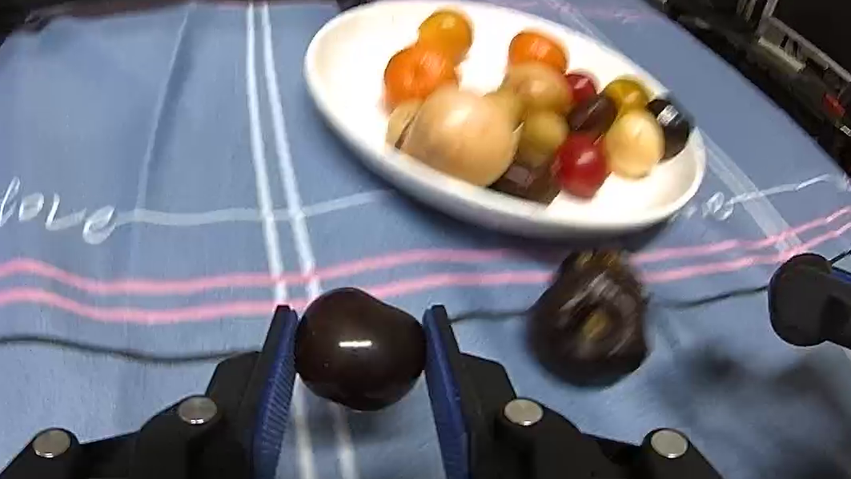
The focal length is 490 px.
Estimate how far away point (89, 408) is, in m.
0.141
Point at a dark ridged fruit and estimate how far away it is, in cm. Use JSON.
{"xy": [589, 329], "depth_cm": 16.1}
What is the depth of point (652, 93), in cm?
30.6
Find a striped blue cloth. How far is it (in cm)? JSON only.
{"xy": [37, 132], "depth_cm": 25.1}
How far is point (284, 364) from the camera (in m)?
0.102
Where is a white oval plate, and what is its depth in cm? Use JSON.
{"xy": [349, 78], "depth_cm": 30.8}
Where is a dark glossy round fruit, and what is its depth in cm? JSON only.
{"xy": [359, 362], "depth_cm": 10.7}
